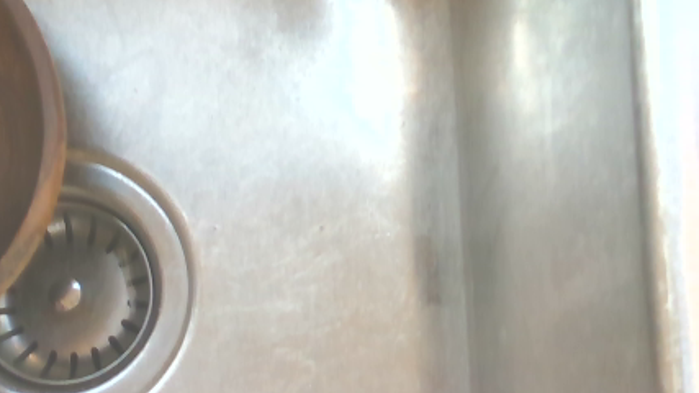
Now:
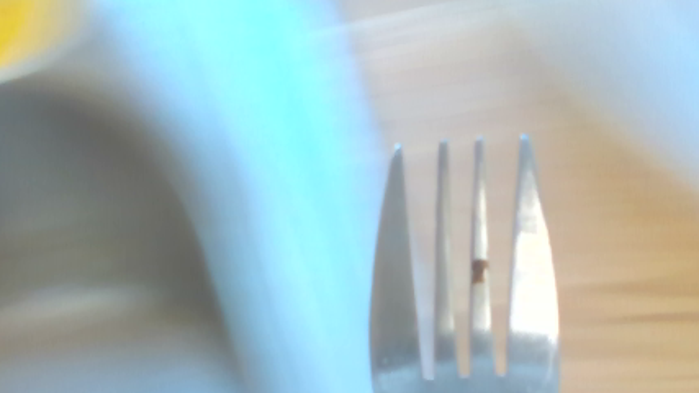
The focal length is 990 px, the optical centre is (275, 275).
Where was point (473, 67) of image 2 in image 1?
out of view
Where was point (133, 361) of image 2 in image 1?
out of view
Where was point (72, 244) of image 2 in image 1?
out of view
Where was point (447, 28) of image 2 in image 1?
out of view
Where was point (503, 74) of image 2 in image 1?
out of view
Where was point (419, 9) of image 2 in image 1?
out of view
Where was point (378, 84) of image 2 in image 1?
out of view
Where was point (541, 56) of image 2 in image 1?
out of view
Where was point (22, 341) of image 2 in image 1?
out of view
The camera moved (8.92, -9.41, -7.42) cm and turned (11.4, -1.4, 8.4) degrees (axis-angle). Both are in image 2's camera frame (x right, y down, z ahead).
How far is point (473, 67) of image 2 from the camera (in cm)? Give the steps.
In image 1: out of view, so can't triangulate
Estimated depth ≈ 43.3 cm
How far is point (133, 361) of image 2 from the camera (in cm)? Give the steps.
In image 1: out of view, so can't triangulate
Estimated depth ≈ 50.9 cm
